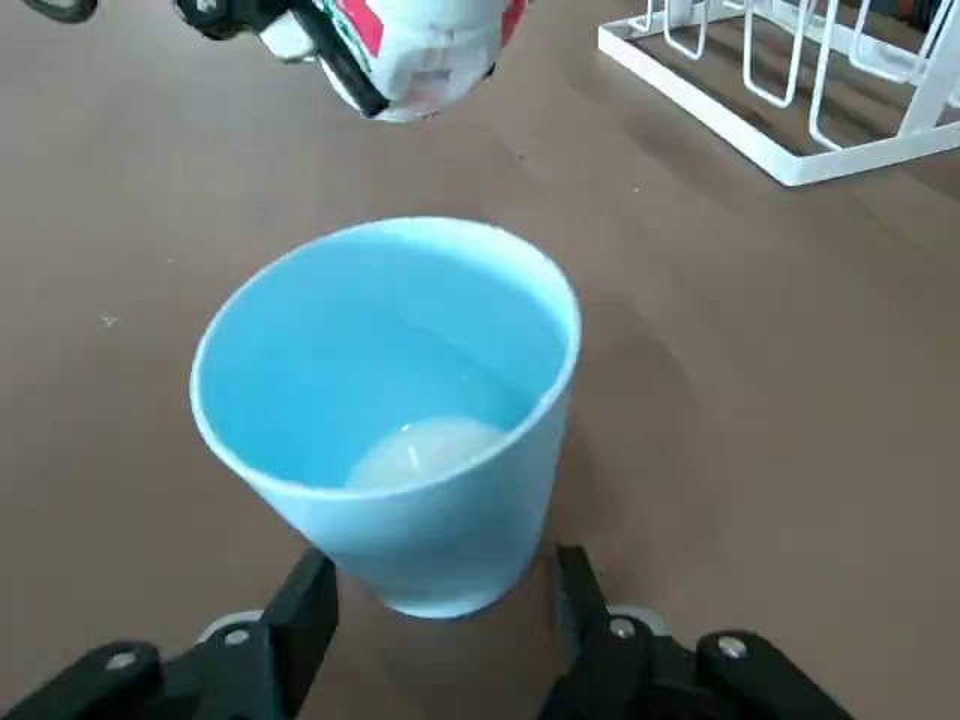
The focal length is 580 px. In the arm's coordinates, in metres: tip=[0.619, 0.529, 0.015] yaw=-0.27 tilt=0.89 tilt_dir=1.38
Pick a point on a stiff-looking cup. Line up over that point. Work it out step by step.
Stiff-looking cup: at (435, 527)
Going straight down, the gripper lands at: (455, 583)
Error right in the image ≈ 0.007 m, ignoring height (the point only appears left of the landing spot because of the viewpoint)
Error up in the image ≈ -0.020 m, ignoring height (the point only appears above the landing spot because of the viewpoint)
Image right, in the arm's axes = (cos(yaw), sin(yaw)) = (cos(-0.27), sin(-0.27)) = (0.964, -0.267)
Image up, in the arm's axes = (-sin(yaw), cos(yaw)) = (0.267, 0.964)
Move = error right × image right + error up × image up = 0.007 × (0.964, -0.267) + (-0.020) × (0.267, 0.964) = (0.001, -0.021) m
Target = tip + move = (0.619, 0.529) + (0.001, -0.021) = (0.620, 0.508) m
Length of the move = √(0.001² + (-0.021)²) = 0.021 m
Already lined up (within 0.02 m)? 0.021 ≥ 0.02, so no
